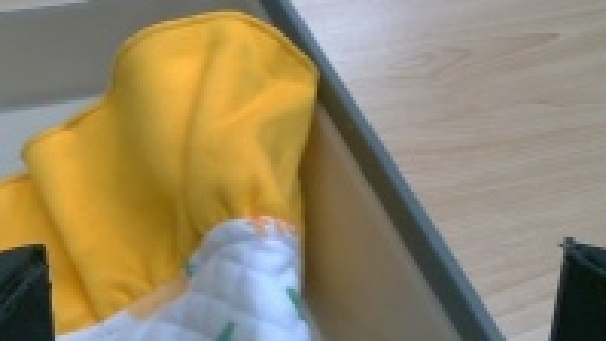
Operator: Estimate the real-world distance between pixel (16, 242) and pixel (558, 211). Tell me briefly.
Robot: They're about 0.259 meters apart.
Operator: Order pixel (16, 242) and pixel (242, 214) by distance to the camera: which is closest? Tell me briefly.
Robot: pixel (242, 214)
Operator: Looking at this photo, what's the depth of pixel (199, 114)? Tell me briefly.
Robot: The camera is 0.201 meters from pixel (199, 114).
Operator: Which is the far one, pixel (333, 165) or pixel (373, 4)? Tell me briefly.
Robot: Probably pixel (373, 4).
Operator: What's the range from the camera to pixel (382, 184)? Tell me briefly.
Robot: Roughly 0.214 meters from the viewpoint.
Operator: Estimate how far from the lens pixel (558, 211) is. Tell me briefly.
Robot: Depth: 0.346 meters.
